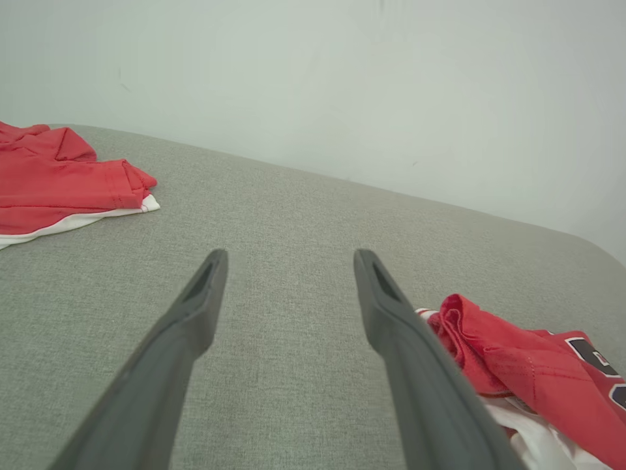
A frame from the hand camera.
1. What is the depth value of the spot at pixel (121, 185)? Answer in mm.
282 mm
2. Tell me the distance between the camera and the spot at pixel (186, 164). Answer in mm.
376 mm
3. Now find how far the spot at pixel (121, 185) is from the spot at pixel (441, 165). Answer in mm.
601 mm
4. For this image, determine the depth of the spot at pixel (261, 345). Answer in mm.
224 mm
